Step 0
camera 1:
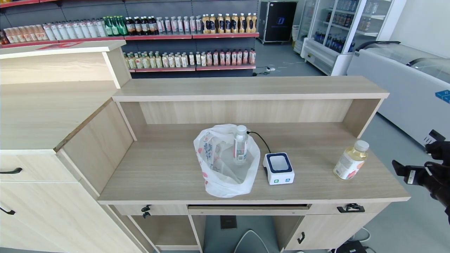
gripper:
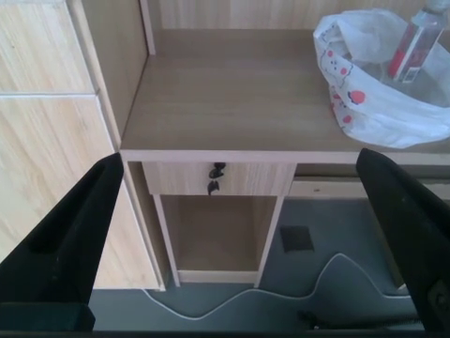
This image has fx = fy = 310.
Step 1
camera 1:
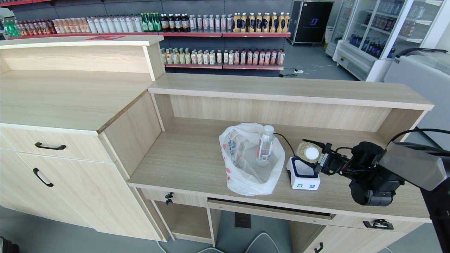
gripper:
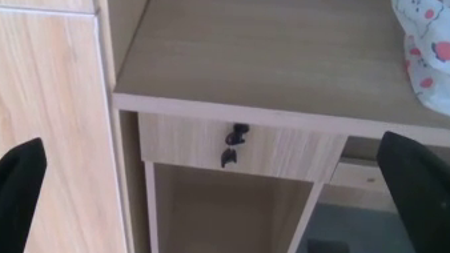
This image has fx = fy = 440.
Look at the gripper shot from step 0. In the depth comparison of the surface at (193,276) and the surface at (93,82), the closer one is the surface at (93,82).
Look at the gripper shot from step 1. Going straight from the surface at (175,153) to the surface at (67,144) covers 164 millimeters.
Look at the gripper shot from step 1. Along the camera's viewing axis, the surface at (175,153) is 660 millimeters out.
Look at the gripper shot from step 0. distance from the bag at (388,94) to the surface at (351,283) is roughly 802 millimeters
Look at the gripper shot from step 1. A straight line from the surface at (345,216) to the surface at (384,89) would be 730 millimeters long.
